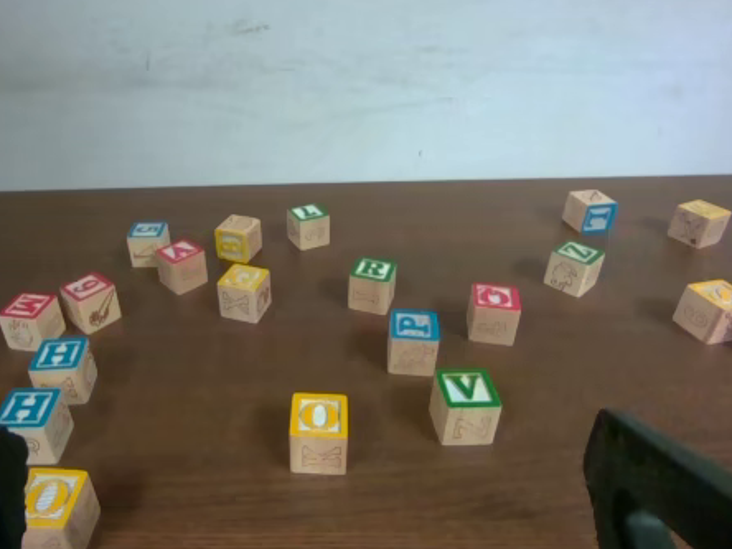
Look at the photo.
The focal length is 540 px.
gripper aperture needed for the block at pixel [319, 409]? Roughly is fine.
3 centimeters
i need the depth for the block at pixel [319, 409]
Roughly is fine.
29 centimeters
